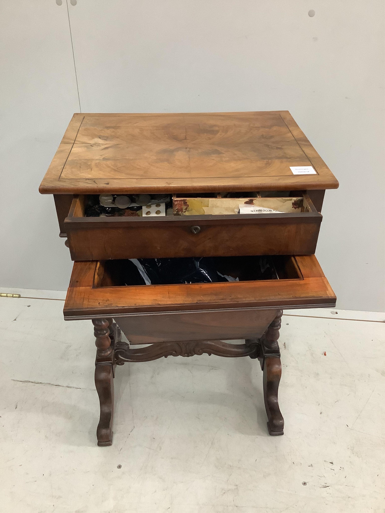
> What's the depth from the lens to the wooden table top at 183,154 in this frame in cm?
130 centimeters
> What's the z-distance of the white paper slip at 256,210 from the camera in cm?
125 centimeters
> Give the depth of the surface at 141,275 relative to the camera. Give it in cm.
154 centimeters
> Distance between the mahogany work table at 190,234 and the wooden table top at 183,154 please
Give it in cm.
20 centimeters
